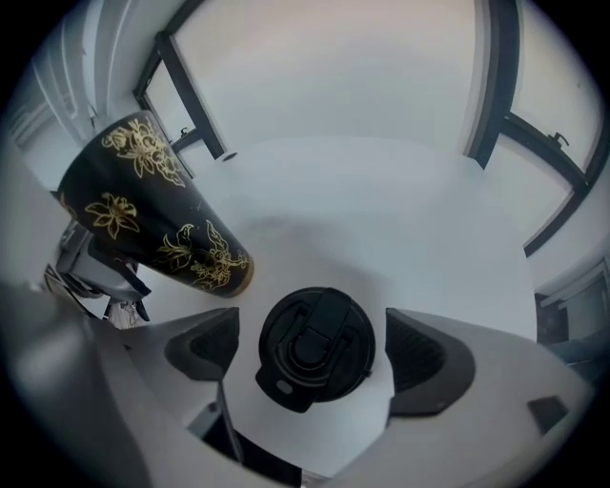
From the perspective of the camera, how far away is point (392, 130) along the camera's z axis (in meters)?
0.49

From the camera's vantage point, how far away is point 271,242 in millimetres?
196

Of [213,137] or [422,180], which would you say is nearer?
[422,180]

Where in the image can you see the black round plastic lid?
[317, 345]

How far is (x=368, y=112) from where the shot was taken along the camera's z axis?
47.6cm

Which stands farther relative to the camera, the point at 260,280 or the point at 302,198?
the point at 302,198

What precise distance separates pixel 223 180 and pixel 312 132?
59.8cm

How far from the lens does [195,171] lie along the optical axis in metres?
1.40

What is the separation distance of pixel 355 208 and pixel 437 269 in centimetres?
13.2

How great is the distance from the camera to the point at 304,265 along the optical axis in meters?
0.17

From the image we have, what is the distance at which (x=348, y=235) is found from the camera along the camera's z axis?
17.5cm

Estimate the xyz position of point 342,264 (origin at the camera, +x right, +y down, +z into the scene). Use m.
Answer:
(0.041, 0.026, 0.156)

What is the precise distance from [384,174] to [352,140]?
18.6 centimetres

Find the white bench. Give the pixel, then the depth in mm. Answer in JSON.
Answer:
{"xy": [380, 210], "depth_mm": 188}

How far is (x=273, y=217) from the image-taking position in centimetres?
22.3

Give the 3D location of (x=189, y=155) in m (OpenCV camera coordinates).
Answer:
(-1.306, -0.953, 1.193)

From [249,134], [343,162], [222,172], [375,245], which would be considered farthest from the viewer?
[249,134]

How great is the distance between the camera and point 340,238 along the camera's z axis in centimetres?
17.5

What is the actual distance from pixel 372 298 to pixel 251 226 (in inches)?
7.83
